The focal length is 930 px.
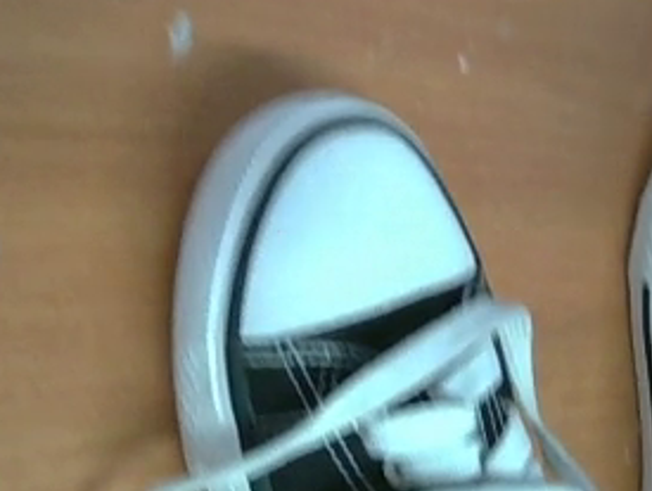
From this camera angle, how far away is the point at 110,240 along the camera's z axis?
0.240 m

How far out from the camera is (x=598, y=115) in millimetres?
339

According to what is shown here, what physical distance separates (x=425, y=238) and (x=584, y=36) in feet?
0.478

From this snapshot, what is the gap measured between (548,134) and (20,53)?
181 mm

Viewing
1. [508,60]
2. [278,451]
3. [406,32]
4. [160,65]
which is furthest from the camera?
[508,60]

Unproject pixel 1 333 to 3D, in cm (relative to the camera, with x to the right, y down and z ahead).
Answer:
(-7.7, 2.1, 22.4)

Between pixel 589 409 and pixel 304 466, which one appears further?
pixel 589 409

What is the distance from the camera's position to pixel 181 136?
0.254 m

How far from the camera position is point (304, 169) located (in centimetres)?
22.7

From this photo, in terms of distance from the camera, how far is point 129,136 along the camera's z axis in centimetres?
24.6

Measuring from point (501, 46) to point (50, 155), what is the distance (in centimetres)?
16.2

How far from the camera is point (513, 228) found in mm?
311

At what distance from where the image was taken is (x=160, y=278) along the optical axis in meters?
0.245

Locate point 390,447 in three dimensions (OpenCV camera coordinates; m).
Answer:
(0.015, 0.047, 0.221)

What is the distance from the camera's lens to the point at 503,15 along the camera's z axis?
32.2 cm

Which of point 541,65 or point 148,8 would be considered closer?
point 148,8

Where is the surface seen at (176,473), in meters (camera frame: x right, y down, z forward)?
(-0.038, 0.058, 0.241)

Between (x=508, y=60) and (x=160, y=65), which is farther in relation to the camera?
(x=508, y=60)

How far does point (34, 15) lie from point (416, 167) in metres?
0.106

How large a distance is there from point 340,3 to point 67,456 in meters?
0.154

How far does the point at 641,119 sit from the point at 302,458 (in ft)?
0.675

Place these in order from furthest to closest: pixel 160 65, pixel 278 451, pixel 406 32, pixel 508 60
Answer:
1. pixel 508 60
2. pixel 406 32
3. pixel 160 65
4. pixel 278 451

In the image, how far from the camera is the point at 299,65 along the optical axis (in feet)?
0.906
